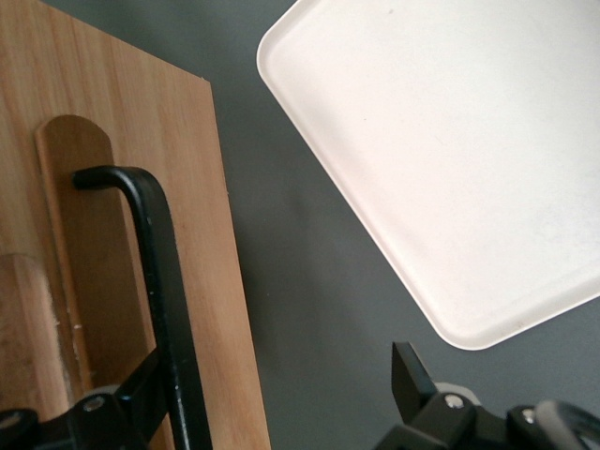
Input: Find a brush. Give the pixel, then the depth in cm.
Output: I can't spot any brush.
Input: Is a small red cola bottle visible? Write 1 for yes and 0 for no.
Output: 0
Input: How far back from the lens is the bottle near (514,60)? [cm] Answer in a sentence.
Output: I don't see a bottle.
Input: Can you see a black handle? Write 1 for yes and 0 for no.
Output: 1
